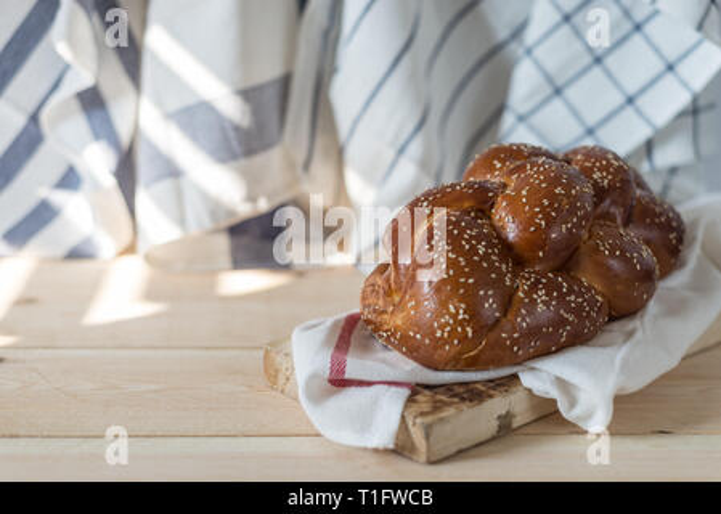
Input: Check whether the spot at (2, 267) lies at a greater depth than the braided bread loaf at pixel (522, 257).
Output: Yes
Input: Which is nearer in depth, the spot at (647, 13) or the spot at (562, 429)?
Output: spot at (562, 429)
Input: how far is the braided bread loaf at pixel (522, 257) from the spot at (562, 429) in real life
Answer in mm. Digits only.
Output: 134
Input: what is distance of the spot at (575, 188) to the camera
Answer in mm. Digits only.
Output: 1064
Input: how far the spot at (575, 188) from the spot at (647, 13)
Answer in mm. Digits only.
Output: 418
